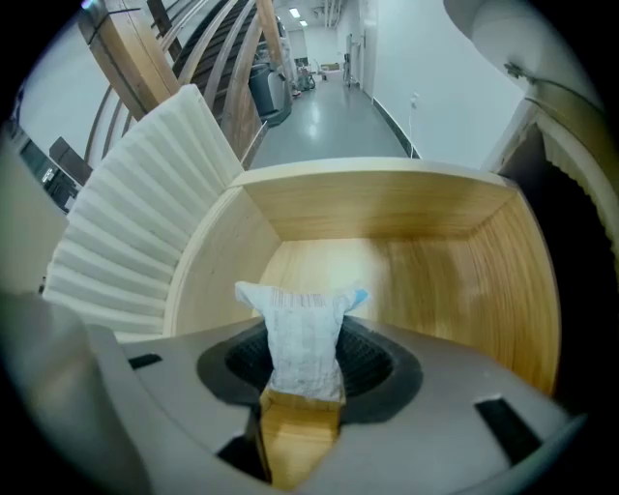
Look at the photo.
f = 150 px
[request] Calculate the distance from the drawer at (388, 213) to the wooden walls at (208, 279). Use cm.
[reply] about 16.7 centimetres
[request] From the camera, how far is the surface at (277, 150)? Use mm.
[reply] about 1171 millimetres
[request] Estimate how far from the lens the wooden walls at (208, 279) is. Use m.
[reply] about 0.100 metres
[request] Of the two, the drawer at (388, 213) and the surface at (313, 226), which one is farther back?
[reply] the surface at (313, 226)
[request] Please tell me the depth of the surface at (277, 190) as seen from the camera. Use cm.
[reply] about 10.9 centimetres
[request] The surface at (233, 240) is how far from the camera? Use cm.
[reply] about 11.8 centimetres
